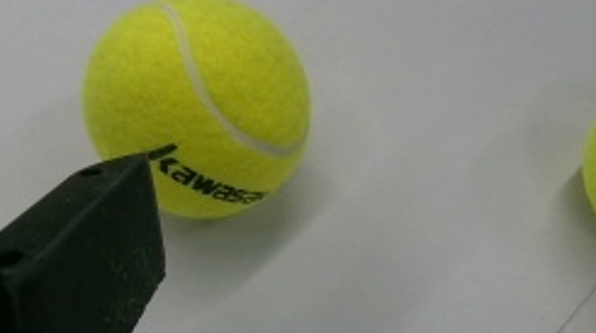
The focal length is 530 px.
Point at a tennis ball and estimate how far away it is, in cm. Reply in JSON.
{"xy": [195, 86], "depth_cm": 13.2}
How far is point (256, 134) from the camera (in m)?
0.141
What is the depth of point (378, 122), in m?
0.210
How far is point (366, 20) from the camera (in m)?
0.236
